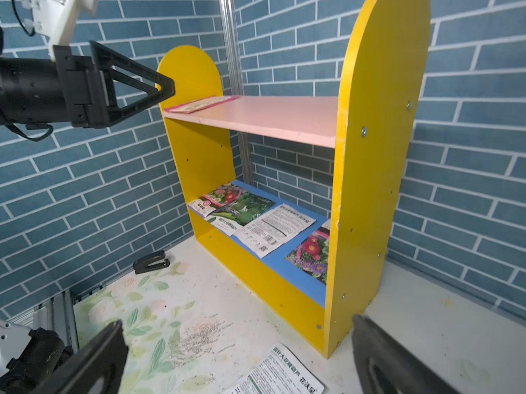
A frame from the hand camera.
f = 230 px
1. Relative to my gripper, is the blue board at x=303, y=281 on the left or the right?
right
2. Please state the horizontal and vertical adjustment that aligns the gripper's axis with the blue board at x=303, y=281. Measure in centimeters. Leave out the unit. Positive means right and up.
12.7, -23.2
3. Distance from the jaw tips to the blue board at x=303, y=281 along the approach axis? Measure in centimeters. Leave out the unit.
25.3
